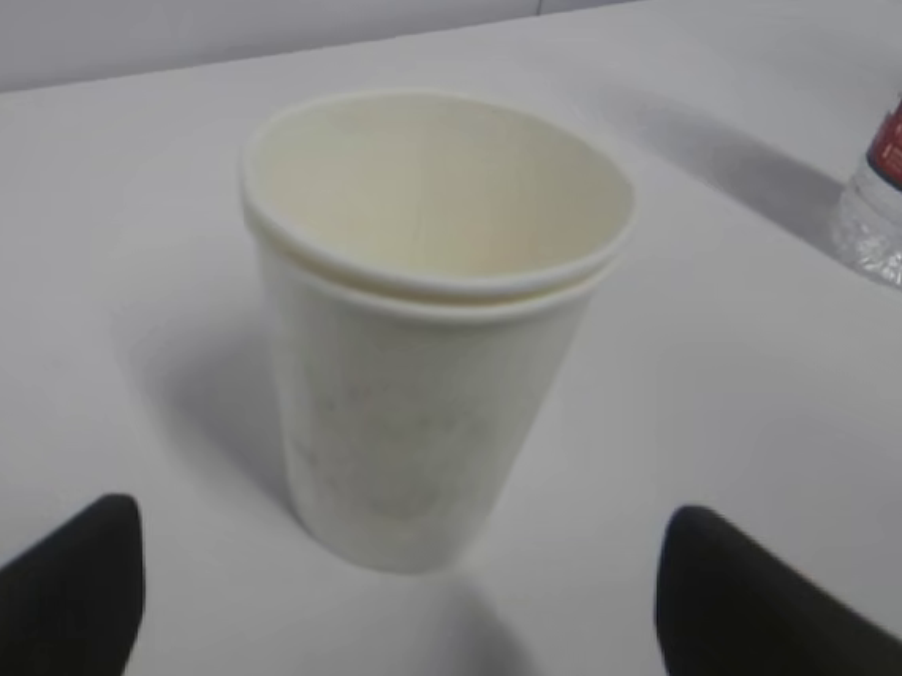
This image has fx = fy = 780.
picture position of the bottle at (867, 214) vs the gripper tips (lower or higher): higher
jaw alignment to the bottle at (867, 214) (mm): 175 right, then 8 up
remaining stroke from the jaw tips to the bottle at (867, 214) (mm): 194
